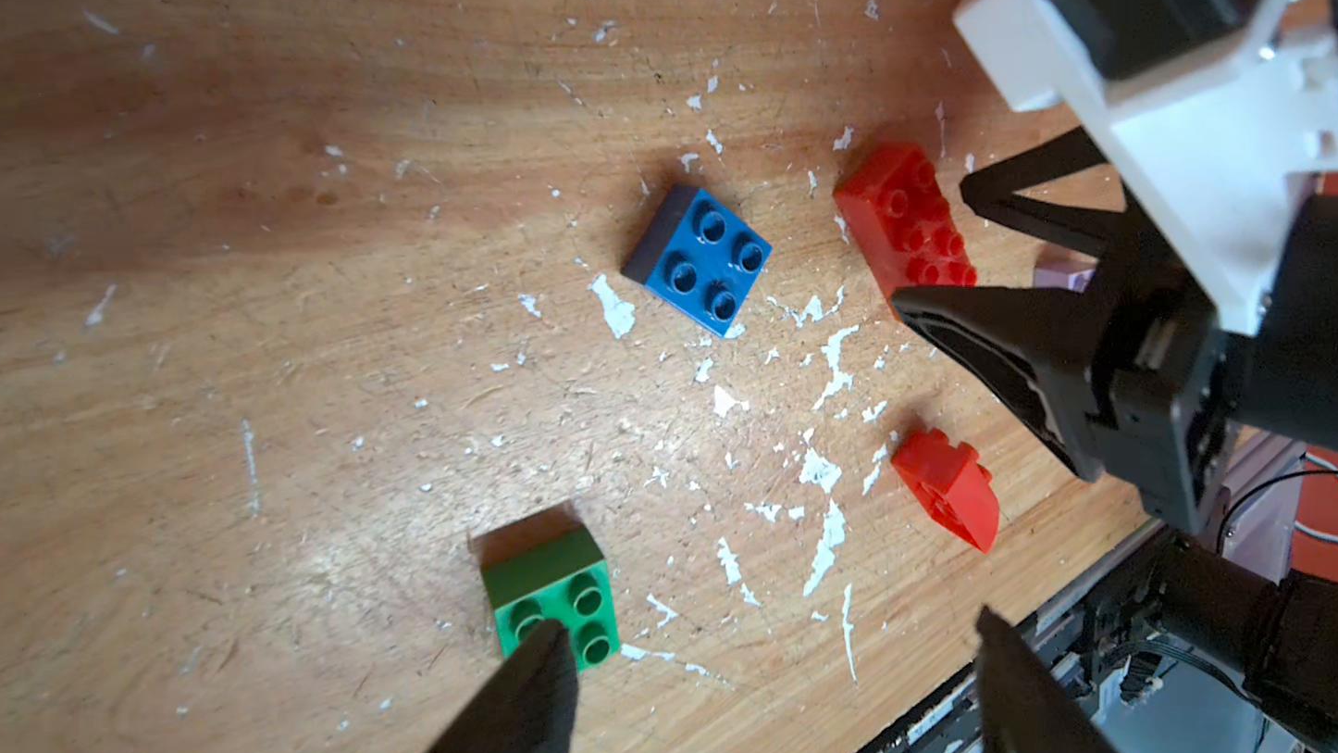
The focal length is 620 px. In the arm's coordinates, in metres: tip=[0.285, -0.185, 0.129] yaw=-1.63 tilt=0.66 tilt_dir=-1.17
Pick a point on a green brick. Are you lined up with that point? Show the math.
Green brick: at (551, 592)
Spot straight below the gripper: (548, 416)
Error right in the picture ≈ -0.008 m
Error up in the picture ≈ -0.042 m
Picture right, in the arm's axes = (cos(yaw), sin(yaw)) = (cos(-1.63), sin(-1.63)) = (-0.059, -0.998)
Picture up, in the arm's axes = (-sin(yaw), cos(yaw)) = (0.998, -0.059)
Move = error right × picture right + error up × picture up = -0.008 × (-0.059, -0.998) + (-0.042) × (0.998, -0.059) = (-0.041, 0.010) m
New position = tip + move = (0.285, -0.185) + (-0.041, 0.010) = (0.244, -0.175) m
Distance to move = √((-0.041)² + 0.010²) = 0.042 m
Lined up (within 0.02 m)? 0.042 ≥ 0.02, so no
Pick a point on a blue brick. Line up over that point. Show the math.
Blue brick: at (701, 259)
Spot straight below the gripper: (548, 416)
Error right in the picture ≈ 0.040 m
Error up in the picture ≈ 0.043 m
Picture right, in the arm's axes = (cos(yaw), sin(yaw)) = (cos(-1.63), sin(-1.63)) = (-0.059, -0.998)
Picture up, in the arm's axes = (-sin(yaw), cos(yaw)) = (0.998, -0.059)
Move = error right × picture right + error up × picture up = 0.040 × (-0.059, -0.998) + 0.043 × (0.998, -0.059) = (0.041, -0.042) m
New position = tip + move = (0.285, -0.185) + (0.041, -0.042) = (0.326, -0.227) m
Distance to move = √(0.041² + (-0.042)²) = 0.059 m
Lined up before moving (within 0.02 m)? 0.059 ≥ 0.02, so no
